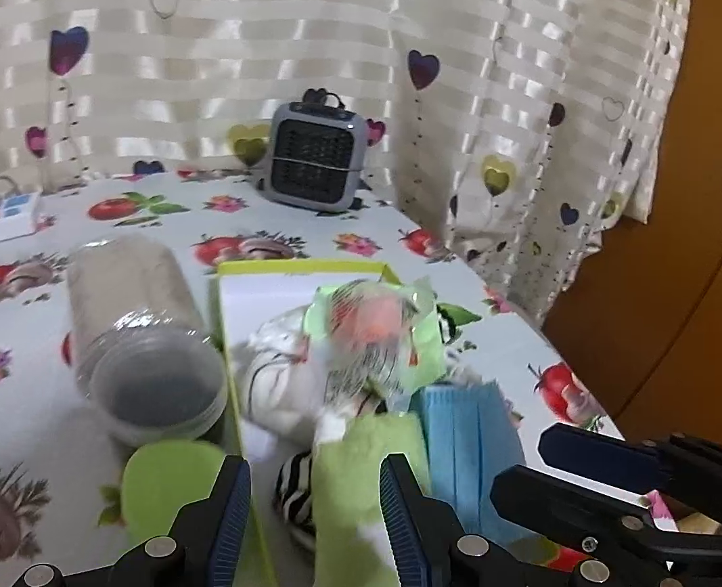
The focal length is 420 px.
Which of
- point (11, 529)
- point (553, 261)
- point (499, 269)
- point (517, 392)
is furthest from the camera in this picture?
point (499, 269)

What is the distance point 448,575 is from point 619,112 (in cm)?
90.9

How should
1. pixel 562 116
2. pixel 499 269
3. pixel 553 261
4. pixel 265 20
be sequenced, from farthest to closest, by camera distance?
1. pixel 499 269
2. pixel 553 261
3. pixel 562 116
4. pixel 265 20

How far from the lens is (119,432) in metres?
0.157

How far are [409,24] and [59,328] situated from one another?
0.621 m

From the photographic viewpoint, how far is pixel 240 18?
1.519ft

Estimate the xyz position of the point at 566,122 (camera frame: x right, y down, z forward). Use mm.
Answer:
(446, -379, 769)

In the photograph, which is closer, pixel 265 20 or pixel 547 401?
pixel 547 401

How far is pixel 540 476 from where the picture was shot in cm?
11.5

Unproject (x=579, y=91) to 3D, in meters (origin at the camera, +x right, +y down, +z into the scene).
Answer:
(0.463, -0.437, 0.717)

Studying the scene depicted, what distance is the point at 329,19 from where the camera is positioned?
0.510 m

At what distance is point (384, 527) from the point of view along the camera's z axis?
0.144m

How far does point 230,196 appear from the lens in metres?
0.524

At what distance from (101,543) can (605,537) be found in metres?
0.220

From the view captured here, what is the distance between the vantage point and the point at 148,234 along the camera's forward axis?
0.402m

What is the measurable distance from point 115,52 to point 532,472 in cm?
57.8

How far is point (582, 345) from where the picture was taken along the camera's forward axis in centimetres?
97.1

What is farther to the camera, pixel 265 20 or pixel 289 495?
pixel 265 20

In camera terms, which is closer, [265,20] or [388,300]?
[388,300]

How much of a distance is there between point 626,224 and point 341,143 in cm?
75.9

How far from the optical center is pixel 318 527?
5.70 inches

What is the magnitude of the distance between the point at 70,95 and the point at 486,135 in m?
0.628

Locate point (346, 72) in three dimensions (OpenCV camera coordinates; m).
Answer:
(-0.013, -0.342, 0.579)
